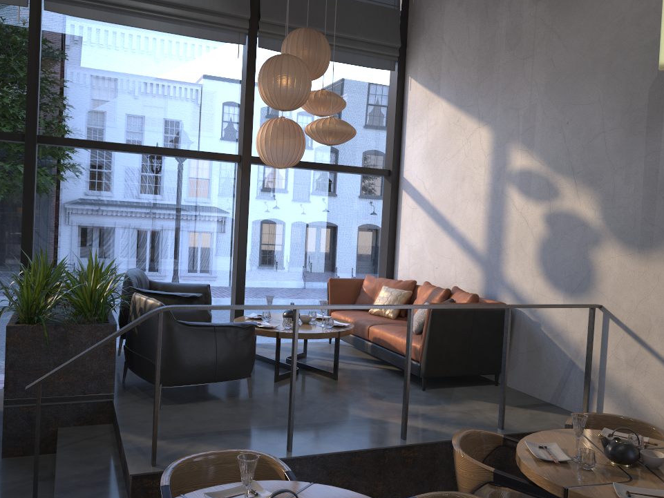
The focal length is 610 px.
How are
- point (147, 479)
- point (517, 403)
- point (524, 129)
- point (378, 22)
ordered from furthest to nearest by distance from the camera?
point (378, 22) > point (524, 129) > point (517, 403) > point (147, 479)

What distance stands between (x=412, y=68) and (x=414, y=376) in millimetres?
3610

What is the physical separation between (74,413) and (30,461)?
0.40 meters

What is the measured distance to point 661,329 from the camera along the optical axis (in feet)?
13.1

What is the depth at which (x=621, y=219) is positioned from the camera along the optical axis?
4.32 m

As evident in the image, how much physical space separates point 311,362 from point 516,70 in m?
3.29

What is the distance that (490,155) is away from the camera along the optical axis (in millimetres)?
5715

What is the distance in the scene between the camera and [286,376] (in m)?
5.24

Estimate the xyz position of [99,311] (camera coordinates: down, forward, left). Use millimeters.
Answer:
(461, 4514, 1706)

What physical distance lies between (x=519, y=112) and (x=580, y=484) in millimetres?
3491

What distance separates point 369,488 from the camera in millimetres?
3706

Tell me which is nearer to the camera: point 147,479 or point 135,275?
point 147,479

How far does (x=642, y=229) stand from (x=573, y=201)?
68 cm

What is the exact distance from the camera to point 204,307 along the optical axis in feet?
10.9

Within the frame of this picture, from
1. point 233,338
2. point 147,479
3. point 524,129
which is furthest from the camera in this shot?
point 524,129

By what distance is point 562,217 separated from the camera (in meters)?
4.85

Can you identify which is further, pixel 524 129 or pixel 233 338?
pixel 524 129

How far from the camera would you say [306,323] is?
18.3 feet

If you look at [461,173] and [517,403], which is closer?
[517,403]

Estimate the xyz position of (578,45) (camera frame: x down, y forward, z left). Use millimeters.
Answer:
(-1582, 4746, -1921)

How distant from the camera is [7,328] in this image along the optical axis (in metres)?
4.13

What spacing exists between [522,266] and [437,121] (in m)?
2.09

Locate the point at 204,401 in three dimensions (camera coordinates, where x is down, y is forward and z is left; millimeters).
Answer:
(1110, 4466, 929)
